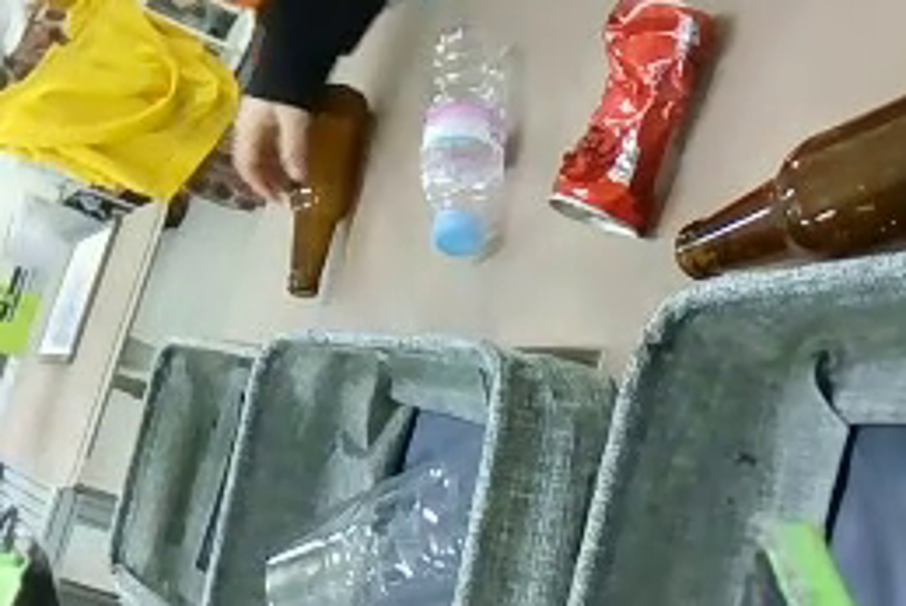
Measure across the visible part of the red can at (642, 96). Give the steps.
Physical span: about 12.3 cm
Edges: (600, 224), (674, 2)
Span in pixels = sqrt((674 - 600)^2 + (224 - 2)^2) = 234 px
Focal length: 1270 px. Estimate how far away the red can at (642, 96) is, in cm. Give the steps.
Depth = focal length * physical span / span in pixels = 1270 * 12.3 / 234 = 66.8 cm
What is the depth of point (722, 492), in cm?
47.9
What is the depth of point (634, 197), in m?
0.632
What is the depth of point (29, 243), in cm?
538.2
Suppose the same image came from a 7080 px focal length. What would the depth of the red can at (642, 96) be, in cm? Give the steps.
Depth = focal length * physical span / span in pixels = 7080 * 12.3 / 234 = 372.2 cm
